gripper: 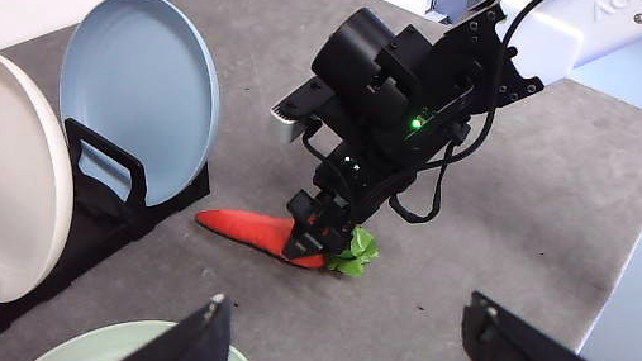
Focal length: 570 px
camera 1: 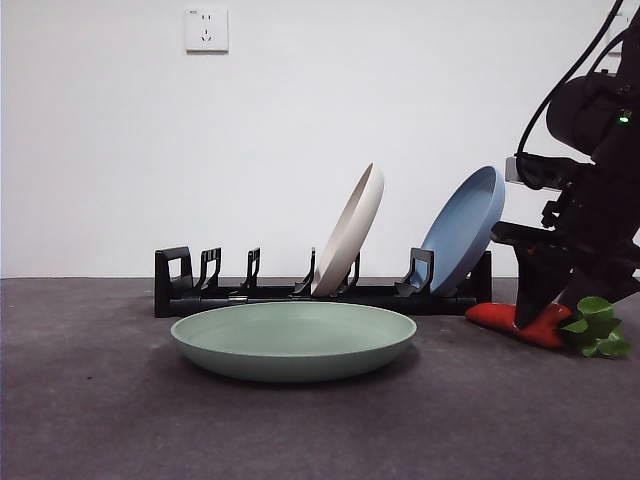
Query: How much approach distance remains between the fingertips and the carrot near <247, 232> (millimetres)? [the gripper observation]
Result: 380 millimeters
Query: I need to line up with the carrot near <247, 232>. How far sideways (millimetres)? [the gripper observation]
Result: 97 millimeters to the left
